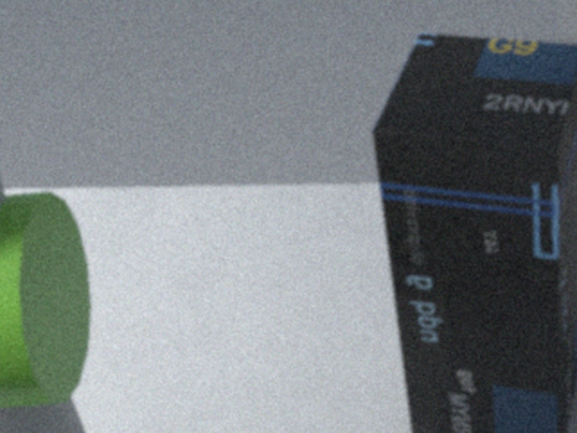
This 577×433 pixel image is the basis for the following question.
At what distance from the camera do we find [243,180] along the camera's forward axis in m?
2.274

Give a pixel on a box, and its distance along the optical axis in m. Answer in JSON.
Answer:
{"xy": [488, 239], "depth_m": 0.448}

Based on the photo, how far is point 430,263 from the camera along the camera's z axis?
0.468 metres

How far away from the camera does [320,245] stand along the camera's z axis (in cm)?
66.9

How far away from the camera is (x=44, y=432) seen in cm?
41.9

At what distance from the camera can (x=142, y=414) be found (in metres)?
0.594

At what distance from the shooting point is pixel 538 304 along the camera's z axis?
462 mm

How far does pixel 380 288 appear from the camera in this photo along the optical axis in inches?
24.96

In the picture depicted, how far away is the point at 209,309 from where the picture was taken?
0.643m
